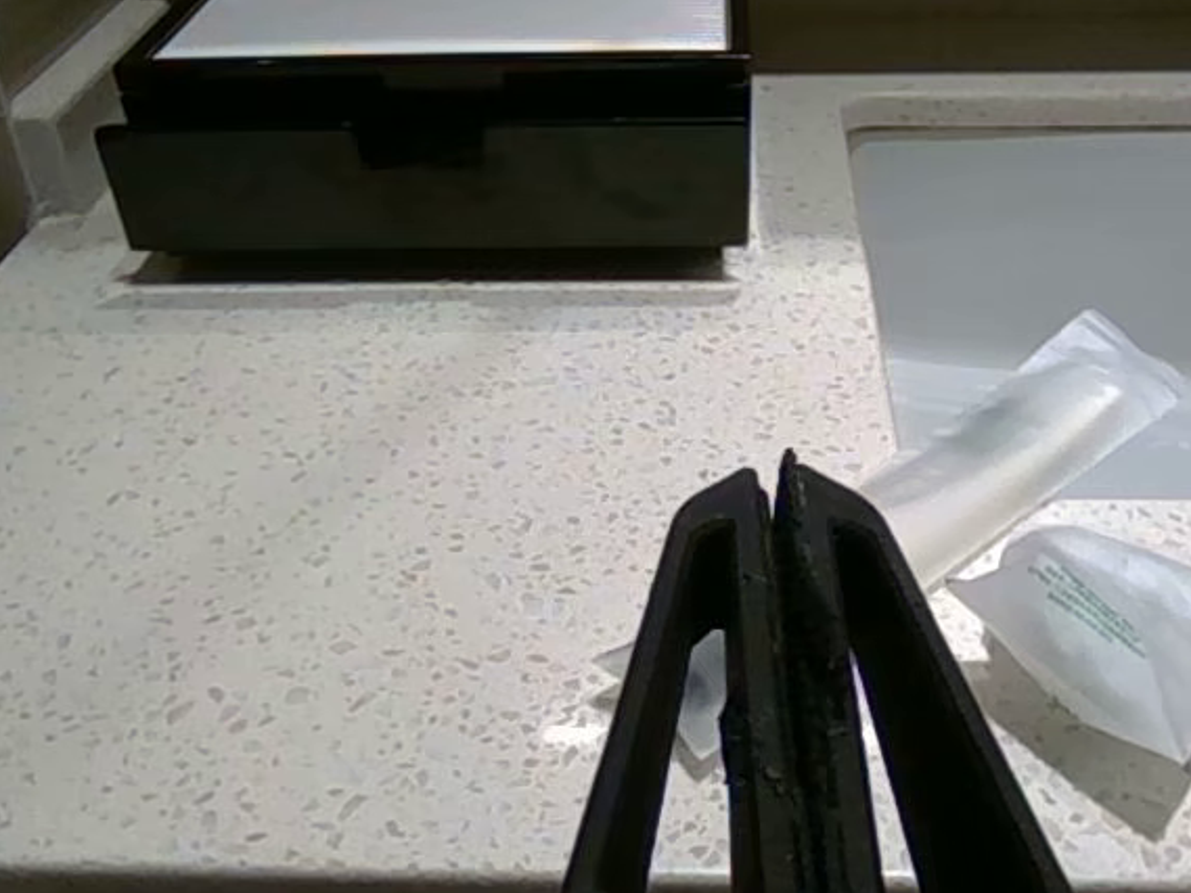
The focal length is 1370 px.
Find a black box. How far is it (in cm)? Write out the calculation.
Location: (562, 147)
Edge pixels: (115, 73), (747, 66)
Size in the image = √((747 − 115)² + (73 − 66)²) = 632 px
True size ≈ 20.7 cm
Depth = focal length × true size / size in the image = 1370 × 20.7 / 632 = 44.9 cm
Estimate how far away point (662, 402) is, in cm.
40.4
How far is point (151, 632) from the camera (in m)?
0.333
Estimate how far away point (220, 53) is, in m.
0.452
